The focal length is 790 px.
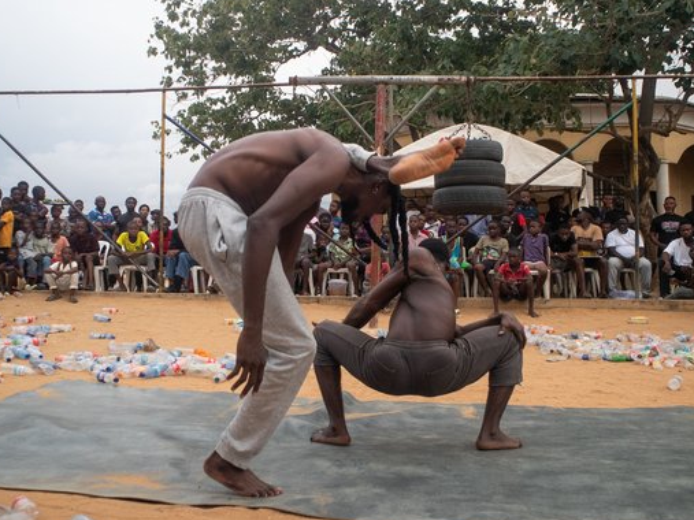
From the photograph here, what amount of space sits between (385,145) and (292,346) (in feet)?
18.7

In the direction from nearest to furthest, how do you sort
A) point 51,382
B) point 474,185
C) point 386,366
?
point 386,366 → point 51,382 → point 474,185

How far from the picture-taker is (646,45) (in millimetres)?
12997

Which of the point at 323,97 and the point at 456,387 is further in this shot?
the point at 323,97

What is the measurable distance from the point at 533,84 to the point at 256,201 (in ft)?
34.4

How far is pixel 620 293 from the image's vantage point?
12.0 metres

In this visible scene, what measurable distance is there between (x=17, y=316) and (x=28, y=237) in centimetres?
284

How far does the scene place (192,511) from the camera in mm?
3353

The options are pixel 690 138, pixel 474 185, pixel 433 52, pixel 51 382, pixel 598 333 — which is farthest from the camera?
pixel 690 138

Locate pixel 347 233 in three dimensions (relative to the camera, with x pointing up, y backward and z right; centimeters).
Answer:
(44, -1286, 0)

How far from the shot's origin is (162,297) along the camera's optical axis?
1203 cm

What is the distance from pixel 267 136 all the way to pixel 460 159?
496cm

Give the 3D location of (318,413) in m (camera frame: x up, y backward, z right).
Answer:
(-1.03, -5.30, -0.19)

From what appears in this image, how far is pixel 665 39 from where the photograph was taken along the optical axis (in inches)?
510

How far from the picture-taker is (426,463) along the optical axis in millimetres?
4185

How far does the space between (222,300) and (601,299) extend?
18.7 ft

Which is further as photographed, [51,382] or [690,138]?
[690,138]

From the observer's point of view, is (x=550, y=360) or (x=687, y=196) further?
(x=687, y=196)

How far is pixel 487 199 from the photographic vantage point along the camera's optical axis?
8.02 meters

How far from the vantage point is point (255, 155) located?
138 inches

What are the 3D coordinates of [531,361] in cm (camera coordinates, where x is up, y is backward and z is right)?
(-108, -838, 197)

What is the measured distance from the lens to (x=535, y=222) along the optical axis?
11868mm

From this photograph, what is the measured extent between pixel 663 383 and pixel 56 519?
5.70m
